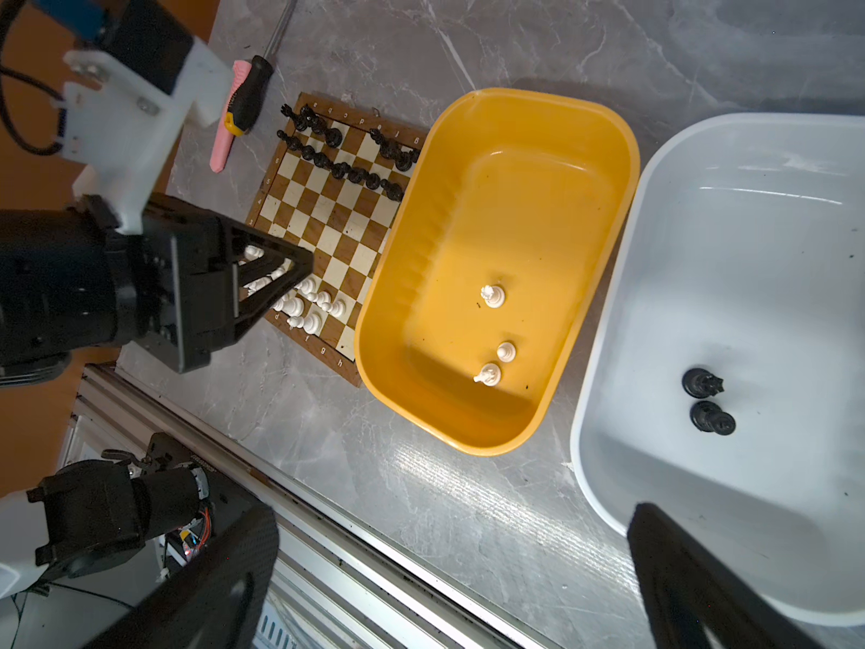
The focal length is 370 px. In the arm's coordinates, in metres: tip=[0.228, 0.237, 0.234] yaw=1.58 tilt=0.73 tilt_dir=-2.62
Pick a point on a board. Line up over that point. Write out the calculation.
Board: at (321, 212)
Spot straight below the gripper: (557, 420)
Offset right in the picture ≈ -0.238 m
Offset up in the picture ≈ 0.198 m
Picture right, in the arm's axes = (cos(yaw), sin(yaw)) = (cos(1.58), sin(1.58)) = (-0.009, 1.000)
Picture up, in the arm's axes = (-sin(yaw), cos(yaw)) = (-1.000, -0.009)
Move = offset right × picture right + offset up × picture up = -0.238 × (-0.009, 1.000) + 0.198 × (-1.000, -0.009) = (-0.196, -0.240) m
Goal = tip + move = (0.228, 0.237) + (-0.196, -0.240) = (0.032, -0.003) m
Distance to move = √((-0.196)² + (-0.240)²) = 0.310 m
Lined up before the move (within 0.02 m)? 0.310 ≥ 0.02, so no
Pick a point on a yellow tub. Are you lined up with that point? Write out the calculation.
Yellow tub: at (523, 183)
Spot straight below the gripper: (557, 420)
Offset right in the picture ≈ -0.020 m
Offset up in the picture ≈ 0.192 m
Picture right, in the arm's axes = (cos(yaw), sin(yaw)) = (cos(1.58), sin(1.58)) = (-0.009, 1.000)
Picture up, in the arm's axes = (-sin(yaw), cos(yaw)) = (-1.000, -0.009)
Move = offset right × picture right + offset up × picture up = -0.020 × (-0.009, 1.000) + 0.192 × (-1.000, -0.009) = (-0.192, -0.022) m
Goal = tip + move = (0.228, 0.237) + (-0.192, -0.022) = (0.036, 0.215) m
Distance to move = √((-0.192)² + (-0.022)²) = 0.193 m
Lined up (within 0.02 m)? 0.193 ≥ 0.02, so no
